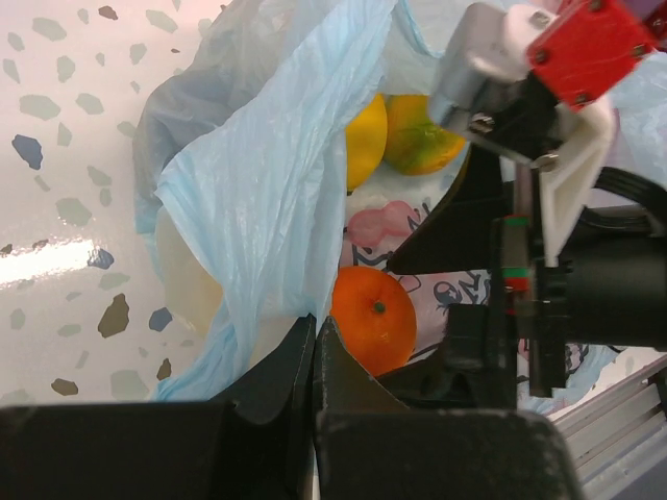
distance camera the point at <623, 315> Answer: 14.0 centimetres
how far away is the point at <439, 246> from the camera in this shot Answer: 24.2 centimetres
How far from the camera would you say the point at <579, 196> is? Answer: 11.9 centimetres
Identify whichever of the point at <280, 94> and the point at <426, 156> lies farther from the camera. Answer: the point at <426, 156>
